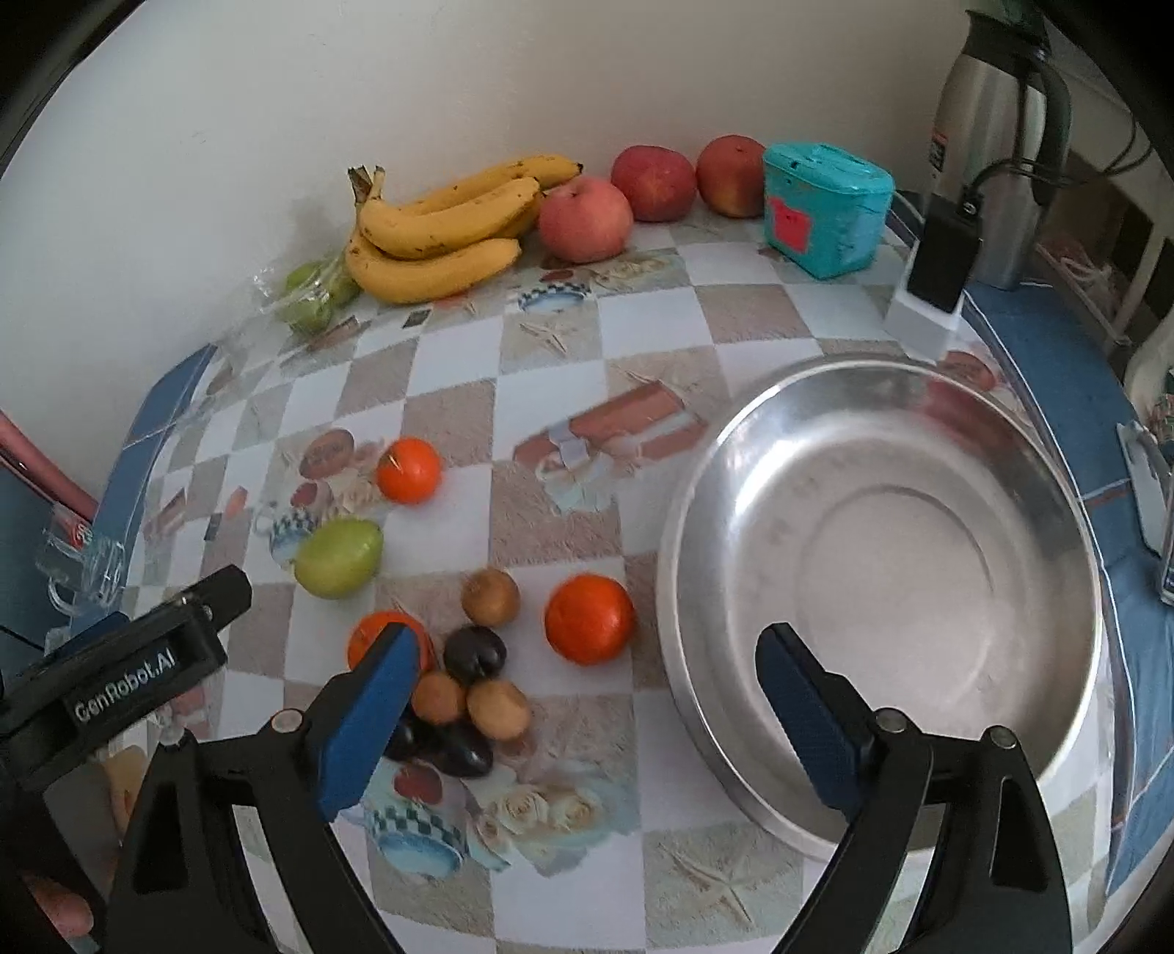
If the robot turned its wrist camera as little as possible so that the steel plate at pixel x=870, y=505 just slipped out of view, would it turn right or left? left
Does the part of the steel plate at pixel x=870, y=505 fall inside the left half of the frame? no
